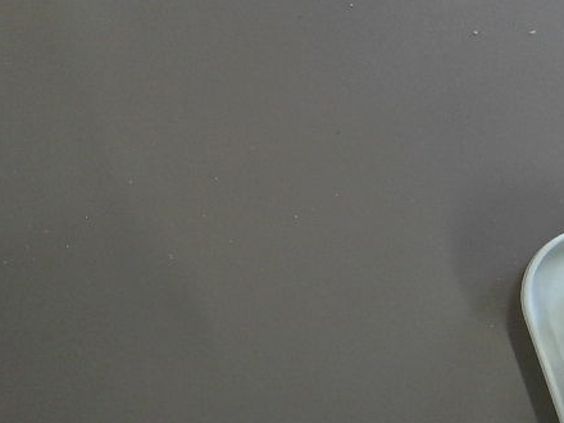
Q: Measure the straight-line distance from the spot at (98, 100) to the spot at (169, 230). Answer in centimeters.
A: They're about 7.4 centimeters apart.
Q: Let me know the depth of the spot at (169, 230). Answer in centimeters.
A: Roughly 29.6 centimeters.
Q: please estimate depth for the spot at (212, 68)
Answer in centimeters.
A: About 30.7 centimeters from the camera.
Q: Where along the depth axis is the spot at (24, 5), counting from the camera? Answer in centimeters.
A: The spot at (24, 5) sits about 31.0 centimeters away.
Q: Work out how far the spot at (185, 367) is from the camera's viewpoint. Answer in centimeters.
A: About 28.7 centimeters from the camera.
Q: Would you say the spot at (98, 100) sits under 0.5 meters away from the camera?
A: Yes.
